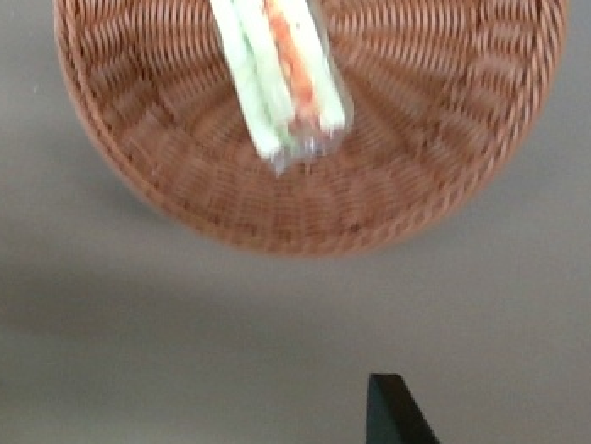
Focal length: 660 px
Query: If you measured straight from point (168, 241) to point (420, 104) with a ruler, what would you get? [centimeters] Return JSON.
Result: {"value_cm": 20.7}
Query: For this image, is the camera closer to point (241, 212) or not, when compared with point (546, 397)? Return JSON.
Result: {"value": true}
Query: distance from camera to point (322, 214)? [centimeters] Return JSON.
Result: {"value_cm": 44.3}
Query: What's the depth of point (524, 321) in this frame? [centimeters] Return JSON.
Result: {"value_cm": 52.0}
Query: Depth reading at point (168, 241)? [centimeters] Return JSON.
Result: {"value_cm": 49.1}
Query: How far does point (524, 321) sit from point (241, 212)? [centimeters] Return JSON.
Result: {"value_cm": 23.6}
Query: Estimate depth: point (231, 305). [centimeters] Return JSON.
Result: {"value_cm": 51.5}
